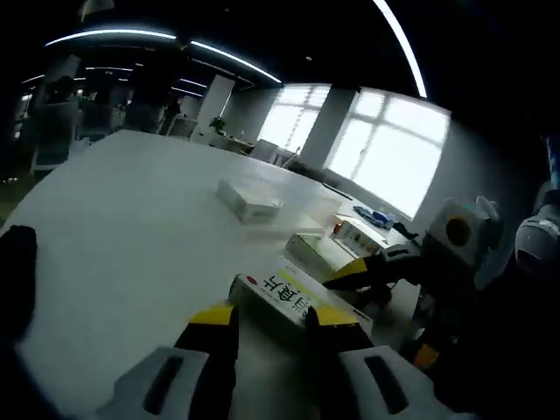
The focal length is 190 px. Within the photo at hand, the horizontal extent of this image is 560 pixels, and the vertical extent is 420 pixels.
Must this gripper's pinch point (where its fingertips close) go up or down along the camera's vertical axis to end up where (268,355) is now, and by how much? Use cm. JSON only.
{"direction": "down", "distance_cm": 4.4}

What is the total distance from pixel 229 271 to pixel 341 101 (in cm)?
369.0

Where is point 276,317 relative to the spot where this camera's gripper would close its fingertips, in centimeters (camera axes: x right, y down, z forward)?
(0.3, 1.5, -0.8)

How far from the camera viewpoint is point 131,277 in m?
0.109

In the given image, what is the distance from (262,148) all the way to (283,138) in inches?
39.47

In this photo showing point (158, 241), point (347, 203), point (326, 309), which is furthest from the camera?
point (347, 203)

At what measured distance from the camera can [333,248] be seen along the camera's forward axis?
259 mm

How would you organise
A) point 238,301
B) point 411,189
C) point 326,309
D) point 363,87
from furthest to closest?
point 363,87 > point 411,189 > point 238,301 > point 326,309

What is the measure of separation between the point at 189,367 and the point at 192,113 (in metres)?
6.534

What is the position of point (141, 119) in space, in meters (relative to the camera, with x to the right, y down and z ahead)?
(-1.285, -0.977, 1.199)

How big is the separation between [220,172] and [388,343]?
53.5 cm

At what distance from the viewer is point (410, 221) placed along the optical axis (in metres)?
1.947

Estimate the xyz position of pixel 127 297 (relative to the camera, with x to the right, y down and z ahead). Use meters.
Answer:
(-0.107, 0.054, 0.092)

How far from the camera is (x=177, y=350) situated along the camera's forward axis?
0.174ft

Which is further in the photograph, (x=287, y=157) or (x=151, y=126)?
(x=287, y=157)

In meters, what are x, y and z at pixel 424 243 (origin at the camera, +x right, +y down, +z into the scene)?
(0.163, 0.023, 0.156)

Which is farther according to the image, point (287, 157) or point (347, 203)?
point (287, 157)

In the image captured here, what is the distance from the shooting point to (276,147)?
318.9cm

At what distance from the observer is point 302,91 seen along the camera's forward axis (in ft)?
11.543

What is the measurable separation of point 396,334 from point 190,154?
0.734 metres

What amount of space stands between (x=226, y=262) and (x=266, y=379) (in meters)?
0.123

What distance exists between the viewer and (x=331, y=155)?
2996mm

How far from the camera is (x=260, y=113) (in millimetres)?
4458

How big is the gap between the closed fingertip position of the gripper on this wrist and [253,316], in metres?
0.025

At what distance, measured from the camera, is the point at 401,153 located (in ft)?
6.786

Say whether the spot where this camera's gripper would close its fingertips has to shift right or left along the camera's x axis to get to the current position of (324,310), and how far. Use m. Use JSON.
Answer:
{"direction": "right", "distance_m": 0.031}

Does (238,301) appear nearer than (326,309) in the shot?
No
